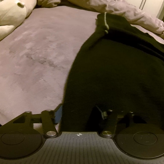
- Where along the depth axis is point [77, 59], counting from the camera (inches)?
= 7.3
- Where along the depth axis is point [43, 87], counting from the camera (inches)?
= 6.6
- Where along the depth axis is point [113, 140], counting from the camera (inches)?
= 2.1
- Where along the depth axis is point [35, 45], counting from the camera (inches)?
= 8.5
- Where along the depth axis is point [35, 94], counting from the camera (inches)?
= 6.3
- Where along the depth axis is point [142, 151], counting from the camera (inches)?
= 1.4
